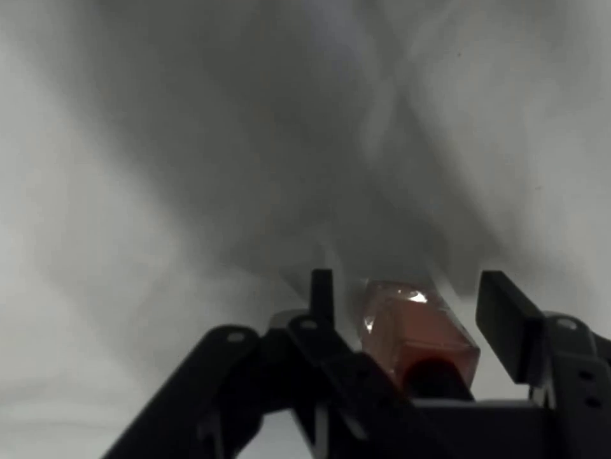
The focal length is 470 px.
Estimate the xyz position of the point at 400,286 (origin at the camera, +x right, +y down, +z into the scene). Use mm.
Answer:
(35, 21, 173)

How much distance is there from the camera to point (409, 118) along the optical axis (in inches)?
6.20

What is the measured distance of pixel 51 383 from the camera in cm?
18.2

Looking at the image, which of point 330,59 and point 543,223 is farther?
point 543,223

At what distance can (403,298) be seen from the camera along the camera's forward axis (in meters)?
0.16

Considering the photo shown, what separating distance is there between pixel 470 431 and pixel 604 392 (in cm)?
2.8

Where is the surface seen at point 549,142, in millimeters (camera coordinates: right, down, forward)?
(86, -31, 162)

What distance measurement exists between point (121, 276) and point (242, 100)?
0.251ft

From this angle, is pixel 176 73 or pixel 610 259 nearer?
pixel 176 73

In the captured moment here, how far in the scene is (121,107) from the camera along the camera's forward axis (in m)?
0.15

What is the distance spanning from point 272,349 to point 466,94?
10.5 cm

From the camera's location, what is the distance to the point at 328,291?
14.5 centimetres

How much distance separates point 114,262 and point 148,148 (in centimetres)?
4.3

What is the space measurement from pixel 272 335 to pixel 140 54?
3.76 inches

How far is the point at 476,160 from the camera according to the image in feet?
0.54

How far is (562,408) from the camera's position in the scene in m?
0.08

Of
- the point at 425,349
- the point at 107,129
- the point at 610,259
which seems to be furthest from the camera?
the point at 610,259

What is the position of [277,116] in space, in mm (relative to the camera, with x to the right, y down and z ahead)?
(-9, -37, 155)

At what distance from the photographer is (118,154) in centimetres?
15.7

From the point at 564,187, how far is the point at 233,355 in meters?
0.13

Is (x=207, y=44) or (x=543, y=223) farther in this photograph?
(x=543, y=223)

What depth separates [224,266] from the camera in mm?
171

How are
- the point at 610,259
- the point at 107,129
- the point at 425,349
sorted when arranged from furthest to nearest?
the point at 610,259 → the point at 107,129 → the point at 425,349
